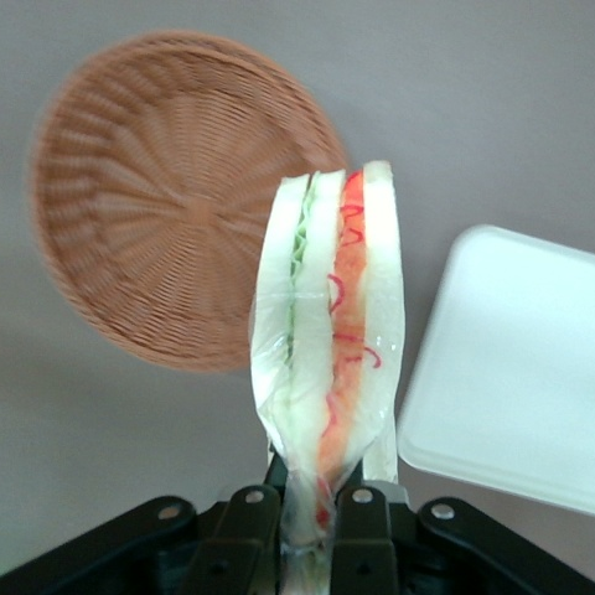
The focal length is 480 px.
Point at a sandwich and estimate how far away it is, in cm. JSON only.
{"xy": [329, 341], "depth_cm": 14.8}
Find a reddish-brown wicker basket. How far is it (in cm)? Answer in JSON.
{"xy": [164, 200], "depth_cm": 45.9}
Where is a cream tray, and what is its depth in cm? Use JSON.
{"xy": [585, 379], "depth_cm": 49.5}
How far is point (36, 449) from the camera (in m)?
0.55
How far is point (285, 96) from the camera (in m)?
0.39
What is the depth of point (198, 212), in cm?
46.0
